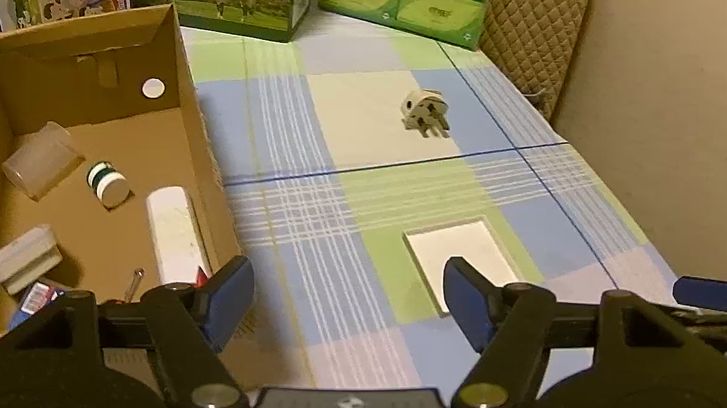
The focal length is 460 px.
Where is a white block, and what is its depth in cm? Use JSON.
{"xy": [175, 234], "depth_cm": 35.0}
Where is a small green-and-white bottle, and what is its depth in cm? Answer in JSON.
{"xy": [107, 185], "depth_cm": 36.2}
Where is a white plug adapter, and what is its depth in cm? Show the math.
Pixel: (426, 111)
Endpoints: (400, 113), (447, 113)
Apparent size = 447 - 400 = 47 px
True size ≈ 5.5 cm
Depth = focal length * true size / apparent size = 460 * 5.5 / 47 = 53.8 cm
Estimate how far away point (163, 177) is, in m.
0.414
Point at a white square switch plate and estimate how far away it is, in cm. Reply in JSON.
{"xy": [472, 242], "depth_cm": 40.8}
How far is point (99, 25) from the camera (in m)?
0.387
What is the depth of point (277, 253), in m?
0.374
